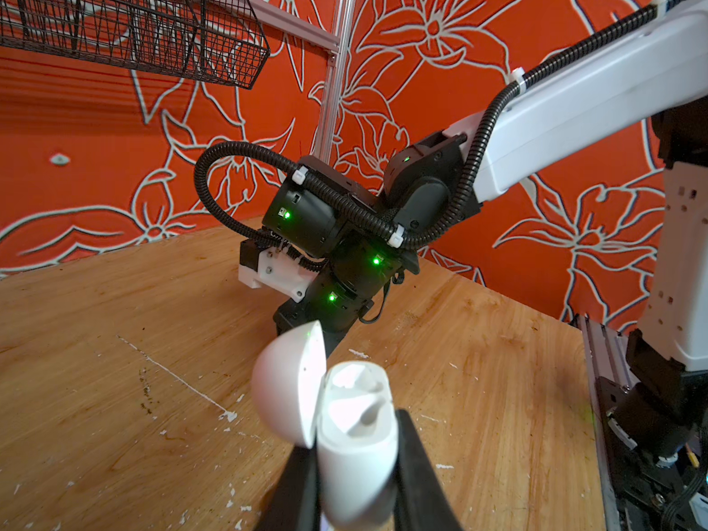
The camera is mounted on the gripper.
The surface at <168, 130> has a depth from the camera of 53 cm.
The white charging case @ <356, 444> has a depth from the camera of 7 cm.
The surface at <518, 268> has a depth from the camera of 71 cm.
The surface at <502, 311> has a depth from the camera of 60 cm.
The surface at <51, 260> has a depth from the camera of 46 cm.
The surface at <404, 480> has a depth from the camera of 6 cm.
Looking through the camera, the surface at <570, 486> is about 33 cm away.
